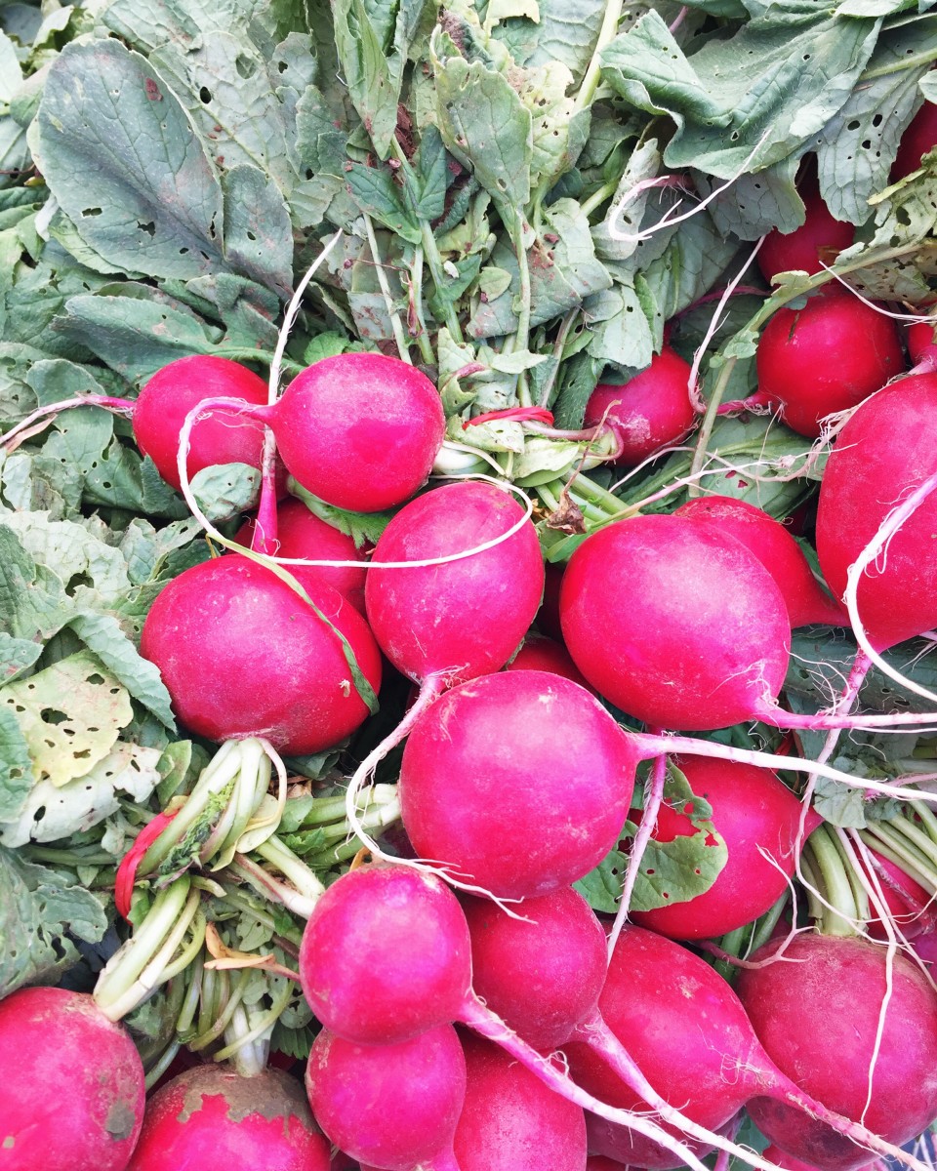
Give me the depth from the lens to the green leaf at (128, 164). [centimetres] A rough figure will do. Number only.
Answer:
23
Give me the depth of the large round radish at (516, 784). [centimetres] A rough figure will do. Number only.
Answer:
17
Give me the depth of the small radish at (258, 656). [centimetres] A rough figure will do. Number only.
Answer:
19
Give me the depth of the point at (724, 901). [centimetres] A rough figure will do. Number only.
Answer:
21
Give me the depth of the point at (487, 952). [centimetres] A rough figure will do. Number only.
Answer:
18
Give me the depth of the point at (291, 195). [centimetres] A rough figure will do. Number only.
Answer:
23
